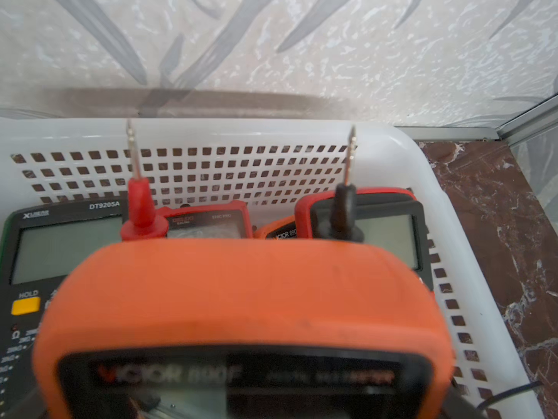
With the green-edged multimeter @ (3, 316) as reference, answer right or left: where is the basket @ (397, 144) in the image? right
If a person carried the basket @ (397, 144) to the green-edged multimeter @ (3, 316), would they be moving it farther from the camera or closer to the camera? closer
Measured from the green-edged multimeter @ (3, 316), is the basket @ (397, 144) up or down in the camera frame? up
